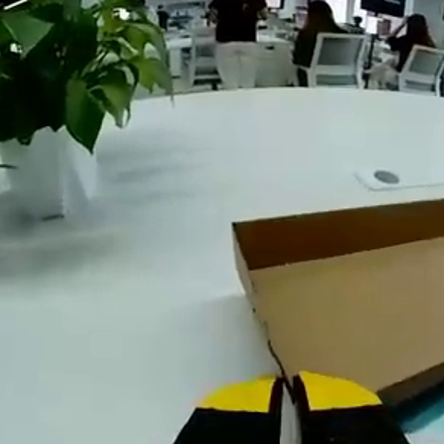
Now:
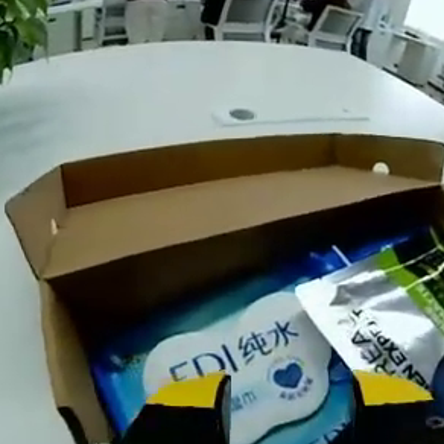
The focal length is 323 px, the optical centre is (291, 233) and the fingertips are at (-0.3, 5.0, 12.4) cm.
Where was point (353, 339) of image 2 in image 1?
out of view
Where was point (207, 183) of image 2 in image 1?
[384, 249]
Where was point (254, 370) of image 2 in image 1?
out of view
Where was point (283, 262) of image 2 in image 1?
out of view
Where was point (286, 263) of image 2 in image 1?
out of view
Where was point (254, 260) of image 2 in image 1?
out of view
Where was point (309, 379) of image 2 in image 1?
out of view
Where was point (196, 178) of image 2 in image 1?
[374, 244]
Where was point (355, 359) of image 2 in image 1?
out of view
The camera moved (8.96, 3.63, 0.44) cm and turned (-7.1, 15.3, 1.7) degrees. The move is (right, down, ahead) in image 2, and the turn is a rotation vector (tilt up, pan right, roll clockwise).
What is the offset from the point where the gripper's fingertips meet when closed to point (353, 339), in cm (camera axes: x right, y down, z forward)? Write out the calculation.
In image 1: out of view, so can't triangulate
Estimated depth ≈ 15.5 cm
Right of the camera ≈ 3.2 cm
Down from the camera ≈ 5.4 cm
From the fingertips = (right, down, depth) − fingertips = (3.2, 5.4, 15.5) − (-0.3, 5.0, 12.4) = (3.5, 0.4, 3.1) cm
Between the fingers? no
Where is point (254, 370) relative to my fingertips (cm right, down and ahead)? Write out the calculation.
In image 1: out of view, so can't triangulate
Estimated depth ≈ 16.0 cm
Right of the camera ≈ -1.9 cm
Down from the camera ≈ 7.3 cm
From the fingertips = (right, down, depth) − fingertips = (-1.9, 7.3, 16.0) − (-0.3, 5.0, 12.4) = (-1.6, 2.3, 3.6) cm
Between the fingers? no
